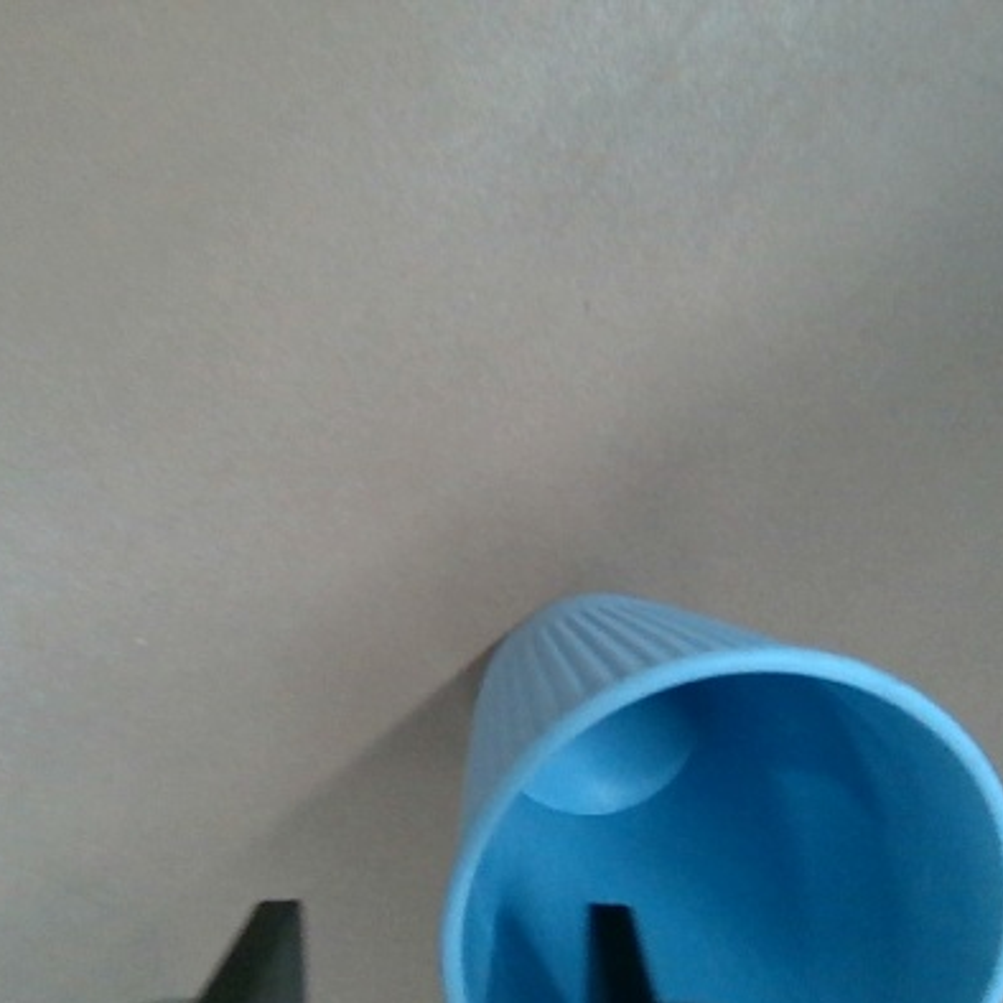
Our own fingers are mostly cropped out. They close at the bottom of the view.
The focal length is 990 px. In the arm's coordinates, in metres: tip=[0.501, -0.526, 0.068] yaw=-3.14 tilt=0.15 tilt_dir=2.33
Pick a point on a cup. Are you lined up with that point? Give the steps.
Cup: at (803, 828)
Going straight down, the gripper lands at: (427, 822)
Gap right in the image ~ 0.071 m
Gap up in the image ~ 0.015 m
Image right, in the arm's axes = (cos(yaw), sin(yaw)) = (cos(-3.14), sin(-3.14)) = (-1.000, -0.002)
Image up, in the arm's axes = (-sin(yaw), cos(yaw)) = (0.002, -1.000)
Move = gap right * image right + gap up * image up = 0.071 * (-1.000, -0.002) + 0.015 * (0.002, -1.000) = (-0.071, -0.015) m
New position = tip + move = (0.501, -0.526) + (-0.071, -0.015) = (0.430, -0.541) m
Distance to move = sqrt((-0.071)**2 + (-0.015)**2) = 0.073 m
Lined up (within 0.02 m)? 0.073 >= 0.02, so no
